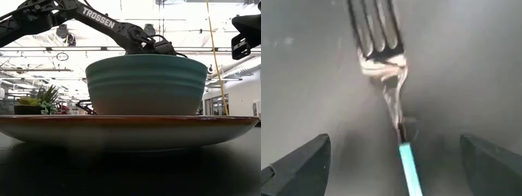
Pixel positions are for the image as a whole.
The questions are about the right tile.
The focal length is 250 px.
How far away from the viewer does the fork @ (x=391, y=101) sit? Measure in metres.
0.113 m

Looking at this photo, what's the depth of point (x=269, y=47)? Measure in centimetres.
11.5 cm

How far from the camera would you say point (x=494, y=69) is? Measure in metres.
0.112 m

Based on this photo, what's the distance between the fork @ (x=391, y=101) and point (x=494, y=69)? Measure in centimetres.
4.7 cm

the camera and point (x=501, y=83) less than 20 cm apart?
yes

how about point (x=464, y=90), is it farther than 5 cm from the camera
yes

